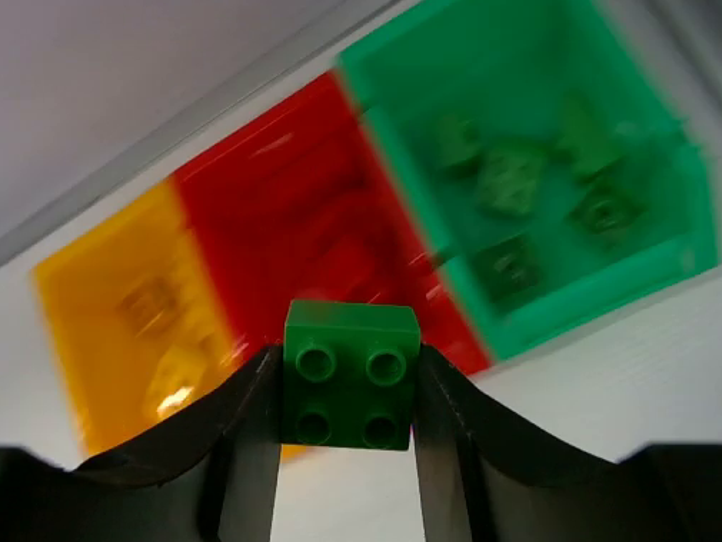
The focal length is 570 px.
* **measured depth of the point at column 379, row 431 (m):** 0.13
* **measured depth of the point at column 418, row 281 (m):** 0.28
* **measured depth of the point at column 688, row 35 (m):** 0.33
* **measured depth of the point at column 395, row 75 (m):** 0.32
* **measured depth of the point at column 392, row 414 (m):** 0.13
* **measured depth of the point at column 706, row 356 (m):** 0.30
